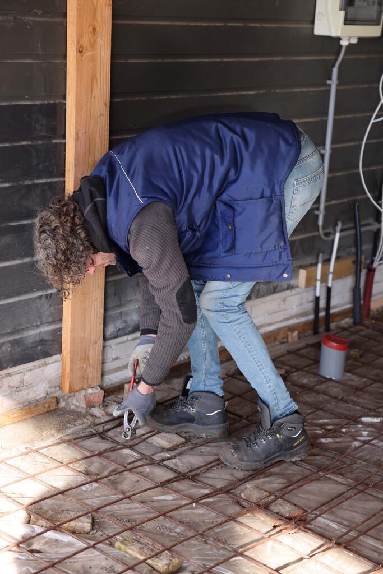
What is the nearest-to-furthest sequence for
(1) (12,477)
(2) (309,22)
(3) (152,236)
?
(3) (152,236) → (1) (12,477) → (2) (309,22)

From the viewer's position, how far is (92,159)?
8.98 ft

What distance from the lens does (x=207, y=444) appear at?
9.33ft

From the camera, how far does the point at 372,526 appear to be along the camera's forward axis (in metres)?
2.35

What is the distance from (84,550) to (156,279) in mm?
837

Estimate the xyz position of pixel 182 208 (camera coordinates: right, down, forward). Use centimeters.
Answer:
(-3, -25, 228)

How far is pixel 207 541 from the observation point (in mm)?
2234

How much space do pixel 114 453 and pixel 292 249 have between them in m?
1.62

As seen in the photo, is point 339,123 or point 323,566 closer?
point 323,566

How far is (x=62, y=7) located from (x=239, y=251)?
3.53 ft

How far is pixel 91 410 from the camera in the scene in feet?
9.96

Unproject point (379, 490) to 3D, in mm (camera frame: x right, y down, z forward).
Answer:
(675, 730, 2566)

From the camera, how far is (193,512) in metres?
2.38

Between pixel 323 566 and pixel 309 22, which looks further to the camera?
pixel 309 22

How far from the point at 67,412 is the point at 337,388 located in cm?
128

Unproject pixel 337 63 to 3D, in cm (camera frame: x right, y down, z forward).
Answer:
(74, -113, 362)

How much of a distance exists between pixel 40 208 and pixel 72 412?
904mm

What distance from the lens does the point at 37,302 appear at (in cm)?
282

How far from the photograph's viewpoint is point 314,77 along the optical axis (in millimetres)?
3607

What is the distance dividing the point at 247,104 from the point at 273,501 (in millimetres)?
1798

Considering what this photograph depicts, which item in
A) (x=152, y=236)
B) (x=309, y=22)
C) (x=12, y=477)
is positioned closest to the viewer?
(x=152, y=236)

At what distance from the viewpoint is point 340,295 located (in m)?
4.24
